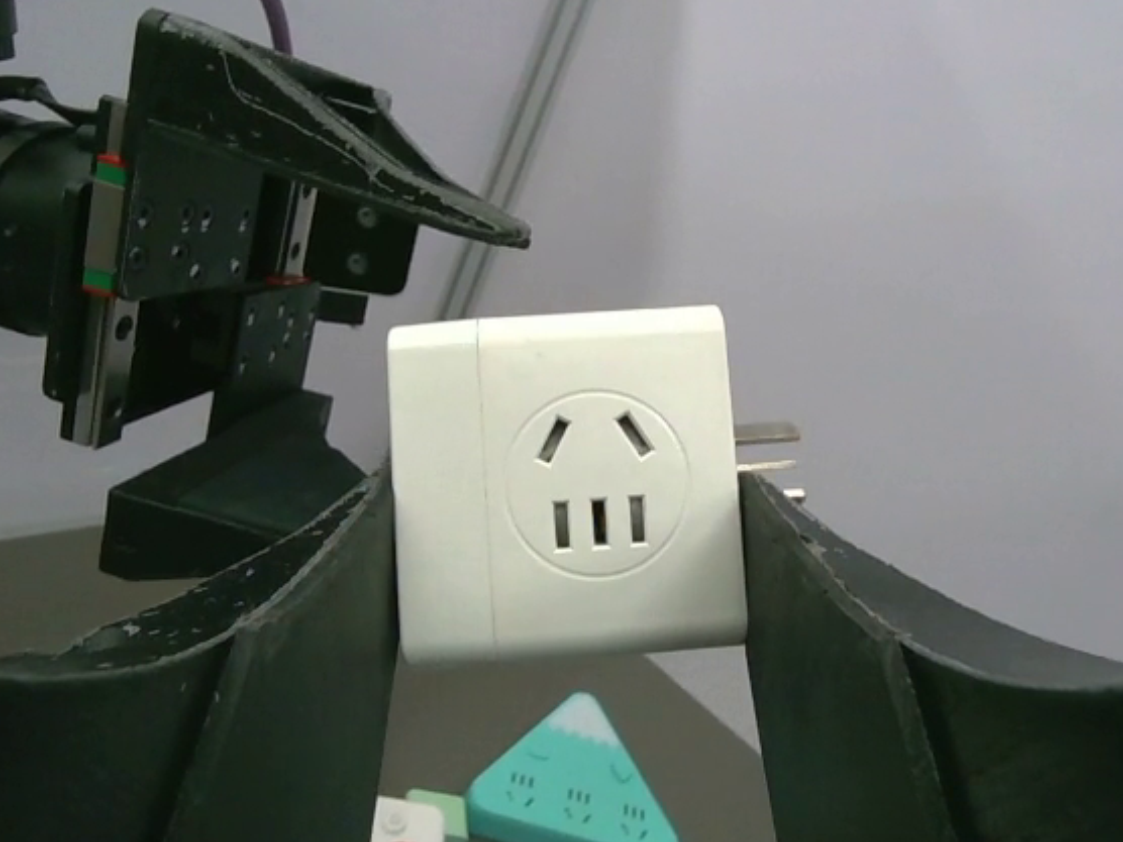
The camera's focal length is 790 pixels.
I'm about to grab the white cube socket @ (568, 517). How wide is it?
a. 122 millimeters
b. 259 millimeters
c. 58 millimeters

c.

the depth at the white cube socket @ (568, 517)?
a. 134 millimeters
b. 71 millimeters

a.

